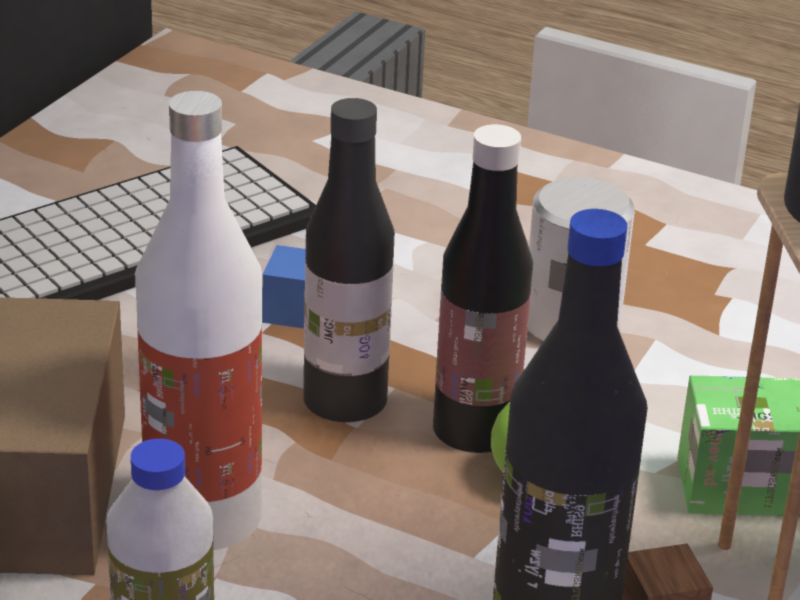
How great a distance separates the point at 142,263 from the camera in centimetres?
116.1

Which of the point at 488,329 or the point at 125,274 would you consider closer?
the point at 488,329

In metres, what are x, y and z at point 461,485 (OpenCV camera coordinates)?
(0.041, 0.125, 1.310)

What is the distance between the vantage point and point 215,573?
4.023ft

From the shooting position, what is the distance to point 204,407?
46.52 inches

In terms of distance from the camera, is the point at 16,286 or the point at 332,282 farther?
the point at 16,286

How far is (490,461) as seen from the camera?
4.373 feet

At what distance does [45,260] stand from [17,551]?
34.2 cm

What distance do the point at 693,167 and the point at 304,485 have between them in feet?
5.262

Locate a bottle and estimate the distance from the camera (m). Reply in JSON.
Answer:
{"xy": [203, 327], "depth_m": 1.150}

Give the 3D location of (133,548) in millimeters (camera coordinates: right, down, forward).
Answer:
(-149, 139, 1087)

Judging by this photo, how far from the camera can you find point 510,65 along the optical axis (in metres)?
3.777

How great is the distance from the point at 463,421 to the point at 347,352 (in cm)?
9.2

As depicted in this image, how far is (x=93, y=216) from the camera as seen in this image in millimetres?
1550

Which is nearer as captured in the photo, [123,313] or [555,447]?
[555,447]

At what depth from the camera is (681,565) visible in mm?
1187

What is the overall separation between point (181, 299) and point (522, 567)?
0.826 ft

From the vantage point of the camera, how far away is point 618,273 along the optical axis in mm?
1024
